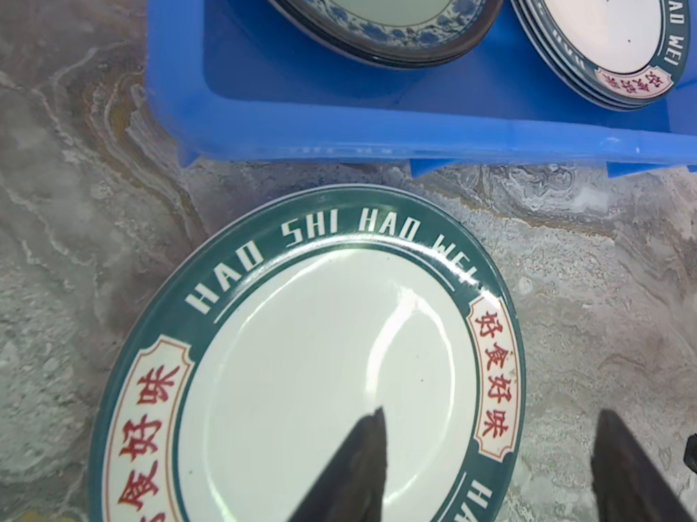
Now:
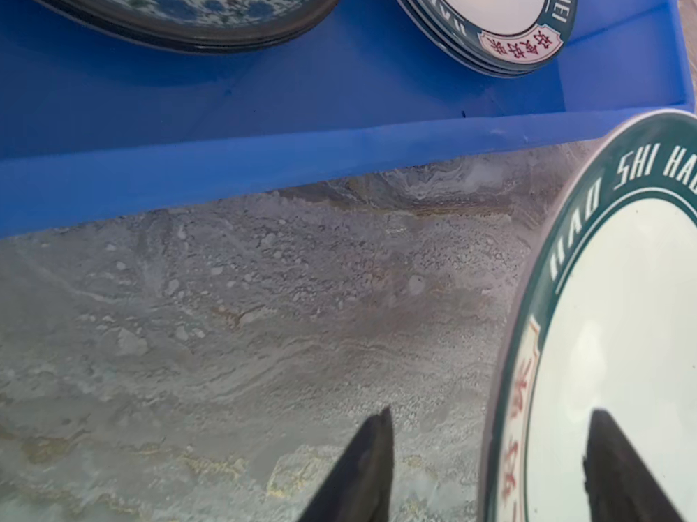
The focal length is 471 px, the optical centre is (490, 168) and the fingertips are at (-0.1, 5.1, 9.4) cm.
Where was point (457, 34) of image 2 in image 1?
[577, 68]
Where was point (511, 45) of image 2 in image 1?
[624, 82]
